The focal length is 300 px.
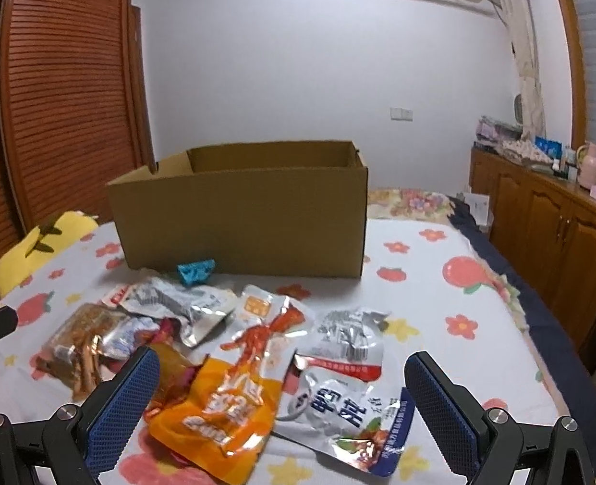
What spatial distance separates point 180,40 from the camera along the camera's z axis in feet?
5.768

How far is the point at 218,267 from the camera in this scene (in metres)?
0.332

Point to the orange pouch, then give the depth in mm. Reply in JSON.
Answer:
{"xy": [228, 408], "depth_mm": 155}

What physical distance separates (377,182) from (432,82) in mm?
890

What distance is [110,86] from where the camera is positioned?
3.096 feet

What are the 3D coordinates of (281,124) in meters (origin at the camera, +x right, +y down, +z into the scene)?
(-0.113, -0.853, 2.023)

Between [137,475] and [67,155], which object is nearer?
[137,475]

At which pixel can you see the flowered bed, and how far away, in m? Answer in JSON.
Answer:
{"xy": [435, 293], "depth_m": 0.285}

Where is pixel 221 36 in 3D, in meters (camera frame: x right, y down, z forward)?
(-0.530, -1.528, 1.743)

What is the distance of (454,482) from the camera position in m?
0.112

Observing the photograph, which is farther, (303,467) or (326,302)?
(326,302)

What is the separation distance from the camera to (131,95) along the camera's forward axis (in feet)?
3.538

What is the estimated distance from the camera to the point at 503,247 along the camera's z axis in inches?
60.46

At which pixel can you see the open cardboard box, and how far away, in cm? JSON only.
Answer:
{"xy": [243, 221], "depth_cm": 30.0}

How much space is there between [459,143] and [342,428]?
2.300 metres

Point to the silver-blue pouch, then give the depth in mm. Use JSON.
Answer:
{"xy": [348, 420], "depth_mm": 148}

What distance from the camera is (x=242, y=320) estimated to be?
23.3 cm

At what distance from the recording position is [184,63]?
1845 mm

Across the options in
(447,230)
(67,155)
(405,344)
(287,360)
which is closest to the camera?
(287,360)

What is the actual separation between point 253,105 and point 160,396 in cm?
213.4

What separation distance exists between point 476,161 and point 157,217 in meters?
2.215
